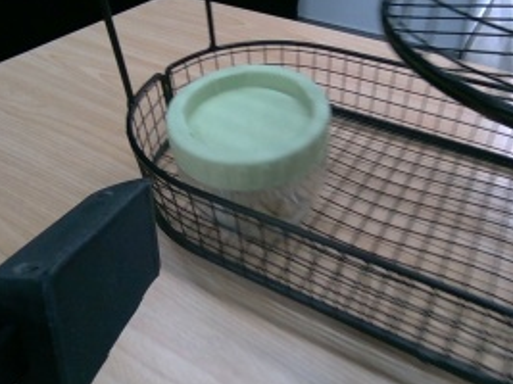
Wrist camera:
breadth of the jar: 0.08 m
